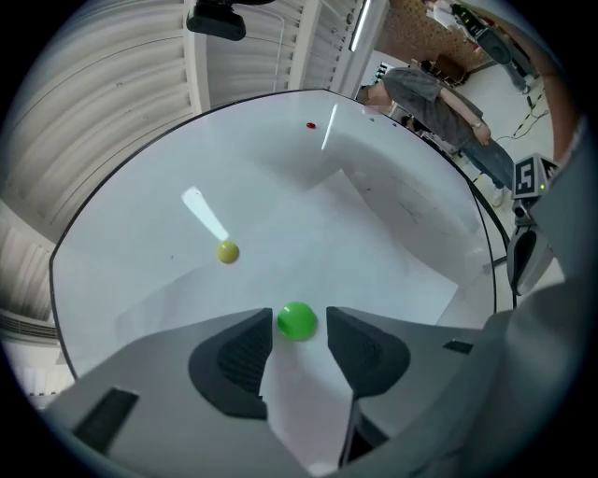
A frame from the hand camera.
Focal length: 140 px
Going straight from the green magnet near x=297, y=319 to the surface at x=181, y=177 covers 24.2 cm.
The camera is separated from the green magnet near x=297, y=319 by 10.4 cm.
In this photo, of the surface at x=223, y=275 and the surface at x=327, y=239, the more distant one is the surface at x=327, y=239.
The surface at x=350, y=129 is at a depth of 30.2 cm.
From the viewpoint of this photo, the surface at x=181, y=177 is 16.6 cm away.
